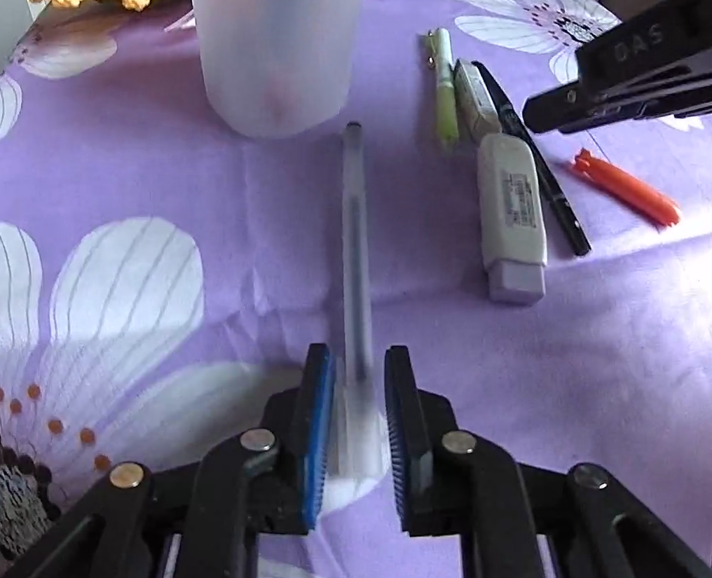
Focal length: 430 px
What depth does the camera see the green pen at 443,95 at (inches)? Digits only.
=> 7.9
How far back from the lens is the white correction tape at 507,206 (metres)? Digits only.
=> 0.156
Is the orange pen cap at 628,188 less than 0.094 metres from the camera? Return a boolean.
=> False
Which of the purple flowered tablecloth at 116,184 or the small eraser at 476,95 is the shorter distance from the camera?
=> purple flowered tablecloth
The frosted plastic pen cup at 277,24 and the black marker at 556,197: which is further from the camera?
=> black marker
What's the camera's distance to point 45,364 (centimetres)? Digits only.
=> 12.2
